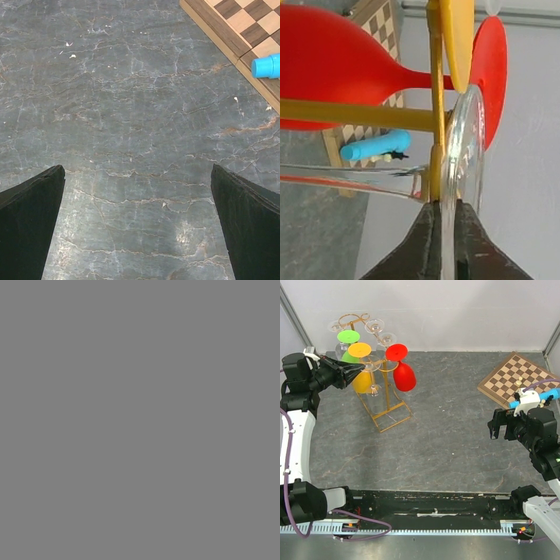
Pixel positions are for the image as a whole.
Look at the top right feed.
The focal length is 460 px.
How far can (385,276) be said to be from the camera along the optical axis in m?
0.09

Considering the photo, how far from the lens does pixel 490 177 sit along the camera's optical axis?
3.162ft

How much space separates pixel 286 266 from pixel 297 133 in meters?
0.20

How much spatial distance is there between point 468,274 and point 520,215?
88.5 cm

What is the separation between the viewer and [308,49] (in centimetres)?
27.2

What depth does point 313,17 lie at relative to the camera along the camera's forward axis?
29.2 centimetres

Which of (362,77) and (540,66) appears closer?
(362,77)

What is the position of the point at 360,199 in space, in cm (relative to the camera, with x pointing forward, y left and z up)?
(93.3, 11.6, -11.8)

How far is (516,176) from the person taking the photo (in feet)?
3.12

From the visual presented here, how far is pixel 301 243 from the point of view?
740 mm

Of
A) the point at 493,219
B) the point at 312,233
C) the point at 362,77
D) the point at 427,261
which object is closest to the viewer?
the point at 427,261

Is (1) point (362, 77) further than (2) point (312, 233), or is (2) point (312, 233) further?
(2) point (312, 233)

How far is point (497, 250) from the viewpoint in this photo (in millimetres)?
96

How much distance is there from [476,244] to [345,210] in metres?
0.79

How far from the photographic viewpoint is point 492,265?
88mm

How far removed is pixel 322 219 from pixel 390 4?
0.42 metres

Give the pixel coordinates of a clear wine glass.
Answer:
(459, 152)

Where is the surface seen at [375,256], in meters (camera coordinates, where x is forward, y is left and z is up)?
(0.989, 0.095, -0.249)
